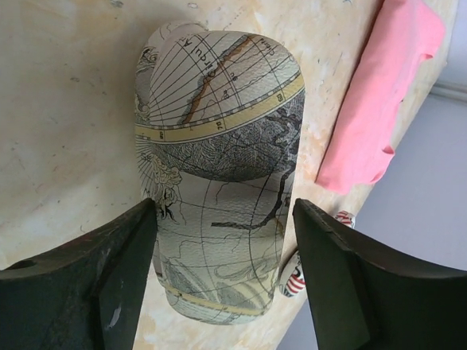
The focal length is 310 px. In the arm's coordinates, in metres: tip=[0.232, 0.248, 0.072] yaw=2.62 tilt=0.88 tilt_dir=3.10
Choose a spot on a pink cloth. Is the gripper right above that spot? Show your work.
Pink cloth: pixel (408, 31)
Where the gripper would land: (228, 203)
Gap right in the image ≈ 0.302 m
Gap up in the image ≈ 0.053 m
Image right, in the arm's axes = (cos(yaw), sin(yaw)) = (cos(2.62), sin(2.62)) = (-0.867, 0.498)
Image up, in the arm's axes = (-sin(yaw), cos(yaw)) = (-0.498, -0.867)
Move = gap right × image right + gap up × image up = 0.302 × (-0.867, 0.498) + 0.053 × (-0.498, -0.867) = (-0.288, 0.104) m
Goal = tip + move = (0.232, 0.248) + (-0.288, 0.104) = (-0.056, 0.352) m
Distance to move = √((-0.288)² + 0.104²) = 0.306 m
Lined up (within 0.02 m)? 0.306 ≥ 0.02, so no
